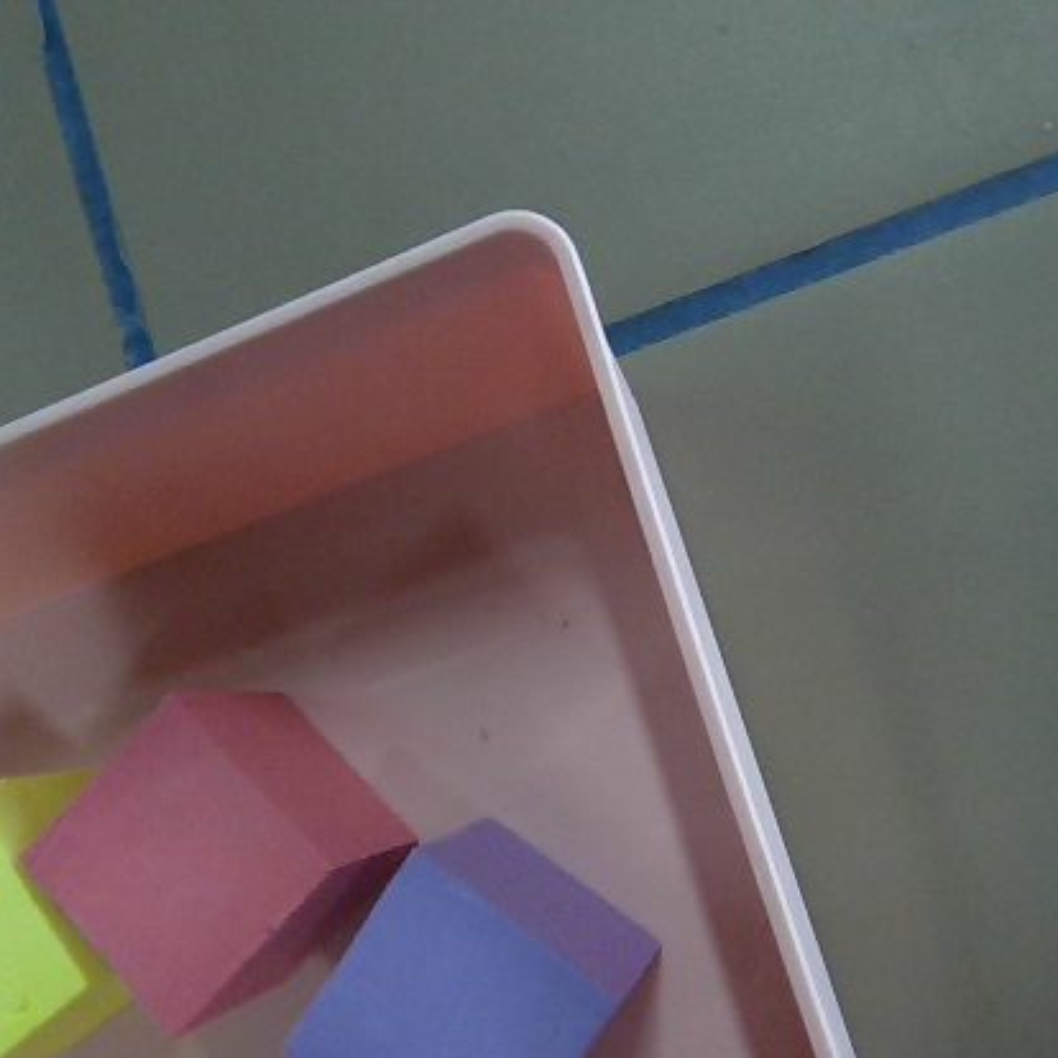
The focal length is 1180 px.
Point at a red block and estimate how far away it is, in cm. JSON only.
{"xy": [215, 849], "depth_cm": 29.2}
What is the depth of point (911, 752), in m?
0.32
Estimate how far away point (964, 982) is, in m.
0.31
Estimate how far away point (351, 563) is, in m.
0.35
